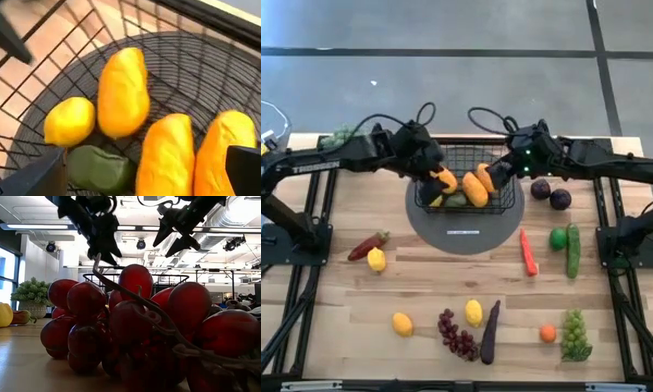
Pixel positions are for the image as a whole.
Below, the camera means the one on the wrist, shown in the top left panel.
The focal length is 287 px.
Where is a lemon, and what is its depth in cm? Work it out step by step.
Pixel: (70, 120)
Endpoints: (69, 98), (69, 147)
Size in pixels = 147 - 98 = 49 px
Actual size ≈ 5.8 cm
Depth = focal length × actual size / size in pixels = 287 × 5.8 / 49 = 34.0 cm
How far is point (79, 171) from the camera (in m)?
0.300
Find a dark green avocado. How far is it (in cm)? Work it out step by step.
Pixel: (98, 169)
Endpoints: (94, 191), (104, 151)
Size in pixels = √((104 - 94)² + (191 - 151)²) = 41 px
Actual size ≈ 4.1 cm
Depth = focal length × actual size / size in pixels = 287 × 4.1 / 41 = 28.7 cm
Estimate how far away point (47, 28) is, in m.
0.480
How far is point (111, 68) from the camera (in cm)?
32.4
